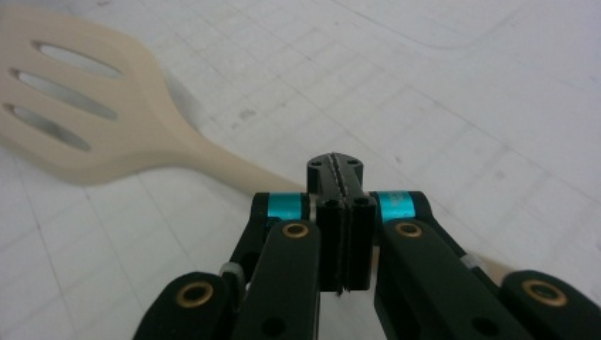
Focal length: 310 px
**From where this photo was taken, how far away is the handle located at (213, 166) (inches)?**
6.0 in

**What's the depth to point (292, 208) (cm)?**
7.8 cm

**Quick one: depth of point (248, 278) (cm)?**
7.0 cm

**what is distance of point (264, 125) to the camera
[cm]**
16.3 cm

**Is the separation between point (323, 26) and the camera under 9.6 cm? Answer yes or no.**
no

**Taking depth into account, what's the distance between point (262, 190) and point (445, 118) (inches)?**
3.9 in

